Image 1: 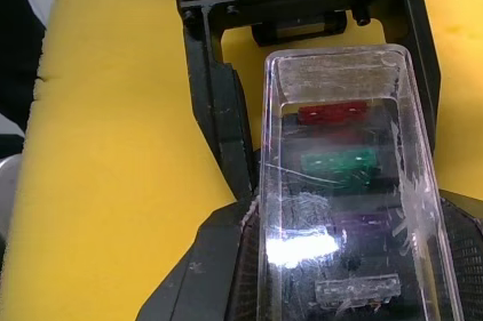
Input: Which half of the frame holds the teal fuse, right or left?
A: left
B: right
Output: B: right
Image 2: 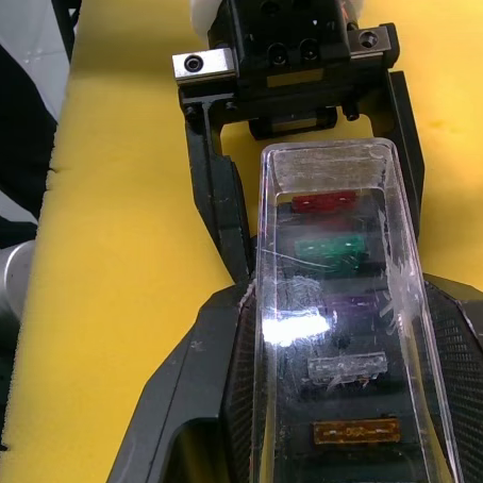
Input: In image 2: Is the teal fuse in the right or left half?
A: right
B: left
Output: A: right
